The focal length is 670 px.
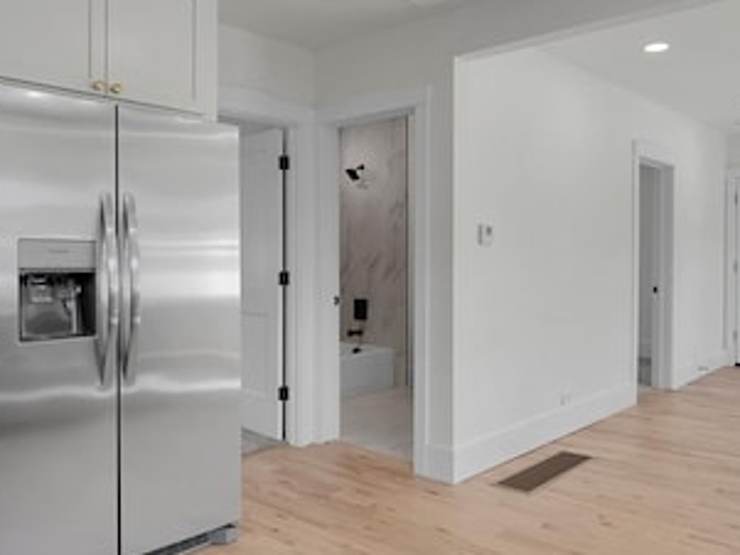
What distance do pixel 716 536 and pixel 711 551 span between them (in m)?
0.17

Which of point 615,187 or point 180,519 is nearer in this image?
point 180,519

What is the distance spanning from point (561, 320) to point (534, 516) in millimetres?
1631

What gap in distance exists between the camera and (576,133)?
4.55 m

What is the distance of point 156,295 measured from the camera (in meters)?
2.68

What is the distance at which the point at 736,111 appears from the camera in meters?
5.87

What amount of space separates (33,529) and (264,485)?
1432 millimetres

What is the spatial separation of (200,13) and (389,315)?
4.19 metres

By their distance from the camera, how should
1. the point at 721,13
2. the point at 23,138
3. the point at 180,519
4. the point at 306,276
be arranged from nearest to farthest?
the point at 23,138
the point at 180,519
the point at 721,13
the point at 306,276

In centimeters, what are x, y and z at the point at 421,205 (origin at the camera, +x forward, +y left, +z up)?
(372, -30, 41)

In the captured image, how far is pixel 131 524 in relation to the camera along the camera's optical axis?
2.63 metres

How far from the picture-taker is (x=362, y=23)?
12.3 feet

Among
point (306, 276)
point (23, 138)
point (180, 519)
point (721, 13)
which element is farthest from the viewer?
point (306, 276)

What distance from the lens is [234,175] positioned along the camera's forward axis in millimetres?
2899

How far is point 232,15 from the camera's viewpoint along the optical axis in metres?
3.69

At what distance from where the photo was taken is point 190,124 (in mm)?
2744

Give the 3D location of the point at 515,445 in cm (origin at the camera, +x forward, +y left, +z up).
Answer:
(403, -90, -102)

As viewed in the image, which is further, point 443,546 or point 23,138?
point 443,546

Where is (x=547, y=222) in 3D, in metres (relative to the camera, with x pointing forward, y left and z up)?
(4.27, -1.17, 0.37)

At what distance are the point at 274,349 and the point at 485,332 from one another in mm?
1424

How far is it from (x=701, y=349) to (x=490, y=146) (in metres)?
4.09

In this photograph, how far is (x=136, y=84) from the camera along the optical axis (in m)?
2.81

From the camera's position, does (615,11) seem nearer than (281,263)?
Yes
